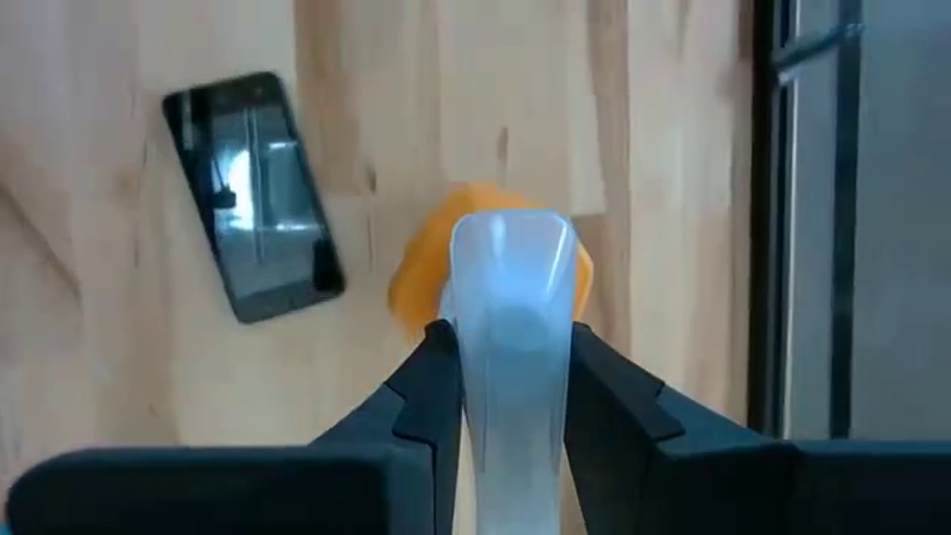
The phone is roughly 7.4 cm across.
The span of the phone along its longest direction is 15.4 cm.
